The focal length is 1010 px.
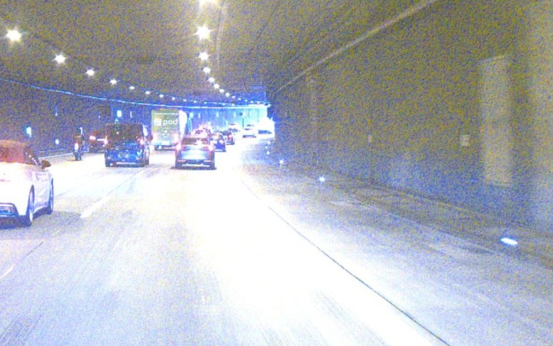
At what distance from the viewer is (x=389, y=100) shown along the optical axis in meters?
26.8

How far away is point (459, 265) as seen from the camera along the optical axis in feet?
42.5

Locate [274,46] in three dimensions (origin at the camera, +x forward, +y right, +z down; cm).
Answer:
(4456, -8, -528)

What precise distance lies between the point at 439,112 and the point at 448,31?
5.97 feet

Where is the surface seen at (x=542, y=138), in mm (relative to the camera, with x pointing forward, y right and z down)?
(15589, 3966, -497)

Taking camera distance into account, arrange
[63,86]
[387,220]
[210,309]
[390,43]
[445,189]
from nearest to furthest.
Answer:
[210,309]
[387,220]
[445,189]
[390,43]
[63,86]

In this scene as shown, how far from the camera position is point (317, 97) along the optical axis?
42.4m

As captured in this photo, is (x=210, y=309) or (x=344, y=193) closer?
(x=210, y=309)

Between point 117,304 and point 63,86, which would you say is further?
point 63,86

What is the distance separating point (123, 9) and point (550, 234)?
682 inches

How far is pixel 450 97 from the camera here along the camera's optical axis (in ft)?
67.9

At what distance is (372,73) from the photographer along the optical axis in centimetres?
2888

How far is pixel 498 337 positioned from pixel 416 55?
616 inches

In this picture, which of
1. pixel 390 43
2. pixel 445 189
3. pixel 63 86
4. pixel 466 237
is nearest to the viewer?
pixel 466 237

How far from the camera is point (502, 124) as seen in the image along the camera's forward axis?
17.5m

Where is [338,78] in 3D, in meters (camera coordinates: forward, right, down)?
(36.04, 2.16, -3.17)

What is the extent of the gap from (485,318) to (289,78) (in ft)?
148

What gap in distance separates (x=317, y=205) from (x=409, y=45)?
165 inches

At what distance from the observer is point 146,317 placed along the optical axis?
8707 millimetres

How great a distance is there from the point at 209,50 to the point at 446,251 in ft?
104

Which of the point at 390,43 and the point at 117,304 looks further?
the point at 390,43

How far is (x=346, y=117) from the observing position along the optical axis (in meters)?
34.1

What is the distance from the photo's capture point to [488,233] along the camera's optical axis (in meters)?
16.1
